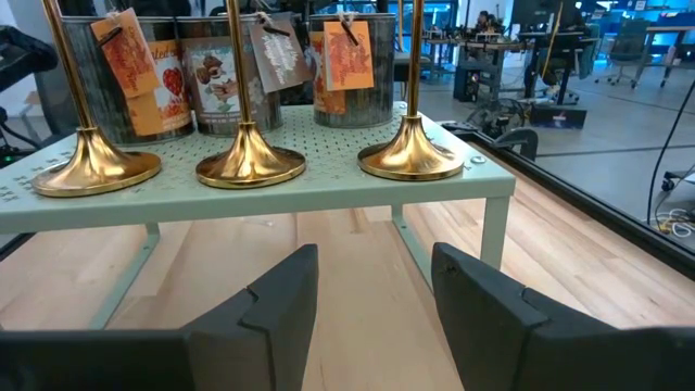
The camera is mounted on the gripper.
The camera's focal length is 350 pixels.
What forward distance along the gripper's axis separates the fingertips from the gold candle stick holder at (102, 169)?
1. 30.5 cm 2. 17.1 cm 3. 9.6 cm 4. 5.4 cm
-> 3. 9.6 cm
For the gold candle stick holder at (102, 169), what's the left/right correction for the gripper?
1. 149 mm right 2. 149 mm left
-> 2. 149 mm left
